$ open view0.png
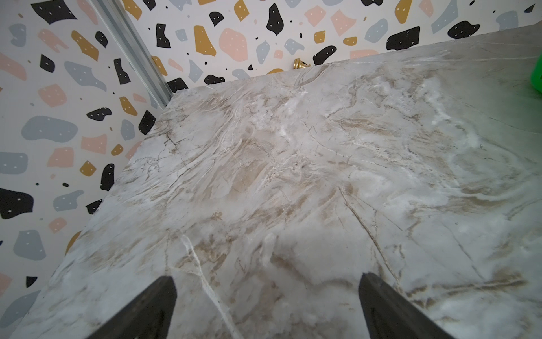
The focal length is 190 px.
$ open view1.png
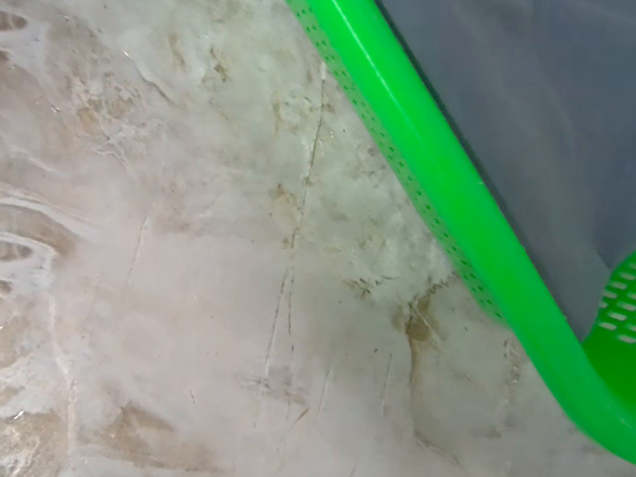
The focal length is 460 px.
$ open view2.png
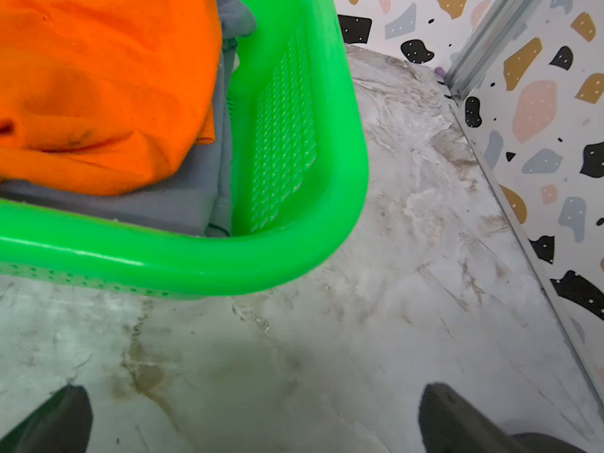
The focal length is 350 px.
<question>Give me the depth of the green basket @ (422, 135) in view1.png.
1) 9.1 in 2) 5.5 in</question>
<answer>2)</answer>
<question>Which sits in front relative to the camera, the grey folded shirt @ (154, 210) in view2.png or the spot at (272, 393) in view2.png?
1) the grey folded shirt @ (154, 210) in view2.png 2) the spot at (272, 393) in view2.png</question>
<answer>1)</answer>
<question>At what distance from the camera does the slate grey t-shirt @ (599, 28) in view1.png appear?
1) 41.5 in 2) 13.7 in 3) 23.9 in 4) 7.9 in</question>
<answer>4)</answer>
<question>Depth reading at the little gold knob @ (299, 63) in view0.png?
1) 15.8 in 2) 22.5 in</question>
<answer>1)</answer>
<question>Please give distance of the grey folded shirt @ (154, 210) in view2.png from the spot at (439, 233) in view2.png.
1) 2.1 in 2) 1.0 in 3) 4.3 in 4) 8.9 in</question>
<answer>4)</answer>
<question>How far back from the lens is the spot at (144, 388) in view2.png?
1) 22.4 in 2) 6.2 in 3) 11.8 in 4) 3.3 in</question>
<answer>2)</answer>
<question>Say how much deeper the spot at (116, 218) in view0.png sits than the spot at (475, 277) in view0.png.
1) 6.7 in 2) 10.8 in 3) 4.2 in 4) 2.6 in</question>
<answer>3)</answer>
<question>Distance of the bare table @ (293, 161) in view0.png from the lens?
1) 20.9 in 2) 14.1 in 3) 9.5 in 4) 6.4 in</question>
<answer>3)</answer>
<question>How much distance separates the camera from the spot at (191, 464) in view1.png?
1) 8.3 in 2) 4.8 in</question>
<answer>1)</answer>
